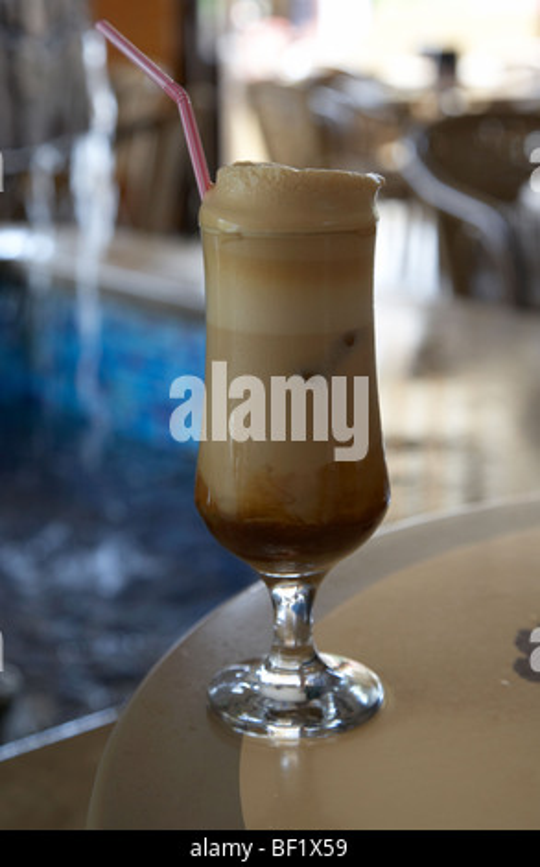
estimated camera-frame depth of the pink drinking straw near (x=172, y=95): 26.5 inches.
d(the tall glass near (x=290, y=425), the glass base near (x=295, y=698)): 3.8 inches.
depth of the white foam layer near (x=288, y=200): 24.9 inches.
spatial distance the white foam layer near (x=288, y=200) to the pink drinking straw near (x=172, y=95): 2.8 inches.
